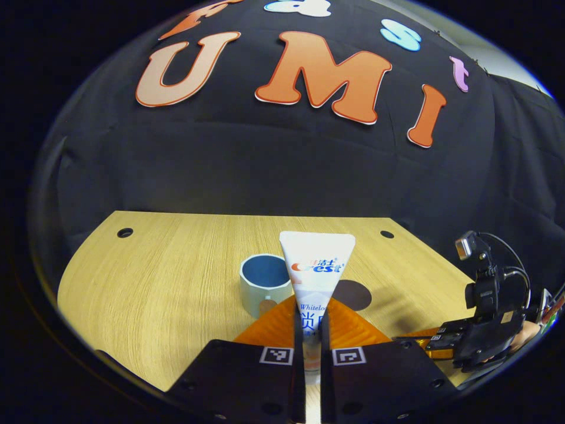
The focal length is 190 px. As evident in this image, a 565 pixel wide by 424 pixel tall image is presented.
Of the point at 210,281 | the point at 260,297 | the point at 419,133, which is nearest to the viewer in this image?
the point at 260,297

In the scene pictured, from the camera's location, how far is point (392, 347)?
2.10 inches

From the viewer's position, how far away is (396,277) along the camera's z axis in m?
0.385

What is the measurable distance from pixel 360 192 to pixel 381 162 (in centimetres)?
14.1

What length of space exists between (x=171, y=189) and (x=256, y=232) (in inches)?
12.18

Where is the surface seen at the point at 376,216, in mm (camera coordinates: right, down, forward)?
(366, 19, 667)

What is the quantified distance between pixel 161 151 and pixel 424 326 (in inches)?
32.20

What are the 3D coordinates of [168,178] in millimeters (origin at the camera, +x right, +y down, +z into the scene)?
(-349, -116, 489)

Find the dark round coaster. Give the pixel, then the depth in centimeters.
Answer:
[355,294], 33.2 centimeters

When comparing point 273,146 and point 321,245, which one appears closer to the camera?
point 321,245

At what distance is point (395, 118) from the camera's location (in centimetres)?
44.9

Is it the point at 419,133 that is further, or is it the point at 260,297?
the point at 419,133

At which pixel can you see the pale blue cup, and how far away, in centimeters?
(264, 282), 30.1 centimeters

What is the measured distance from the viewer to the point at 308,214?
62.7cm

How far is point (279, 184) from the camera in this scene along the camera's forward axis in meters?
0.554

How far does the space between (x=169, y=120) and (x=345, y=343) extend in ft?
1.977

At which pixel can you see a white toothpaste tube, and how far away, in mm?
(315,268), 104 mm

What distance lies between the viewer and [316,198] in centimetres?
59.7

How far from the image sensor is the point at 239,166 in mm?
509

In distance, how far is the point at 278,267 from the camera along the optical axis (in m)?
0.278
